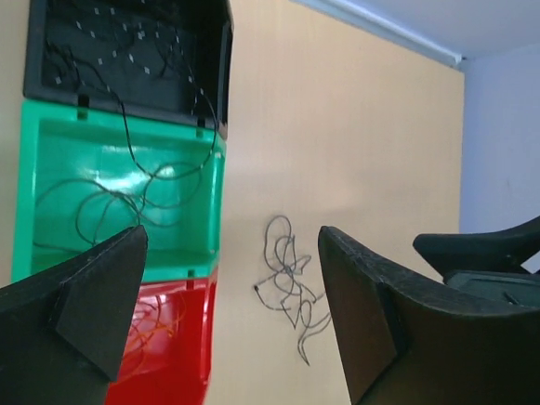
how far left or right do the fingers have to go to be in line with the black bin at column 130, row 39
Should be 9.9 cm left.
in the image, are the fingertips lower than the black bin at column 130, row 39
Yes.
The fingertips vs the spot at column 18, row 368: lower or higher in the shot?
In the shot, the fingertips appear higher than the spot at column 18, row 368.
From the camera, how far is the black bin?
That's 33.1 cm.
